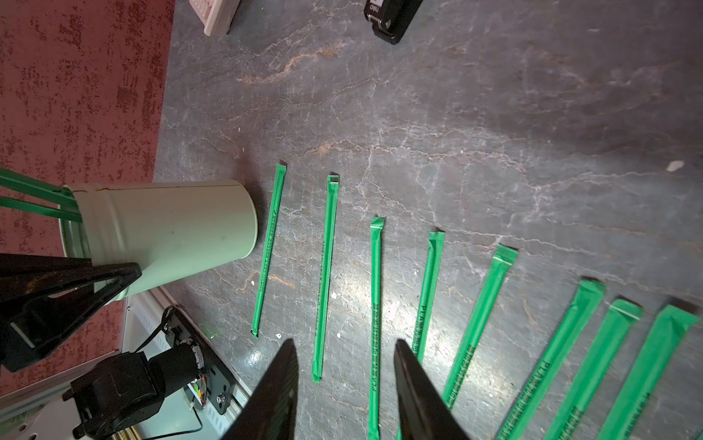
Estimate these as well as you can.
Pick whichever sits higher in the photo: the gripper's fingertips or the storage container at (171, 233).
the storage container at (171, 233)

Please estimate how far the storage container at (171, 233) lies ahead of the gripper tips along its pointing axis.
5.8 inches

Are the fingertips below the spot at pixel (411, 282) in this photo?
yes

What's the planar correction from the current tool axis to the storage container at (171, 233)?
6.9 inches to the left, then 1.4 inches down

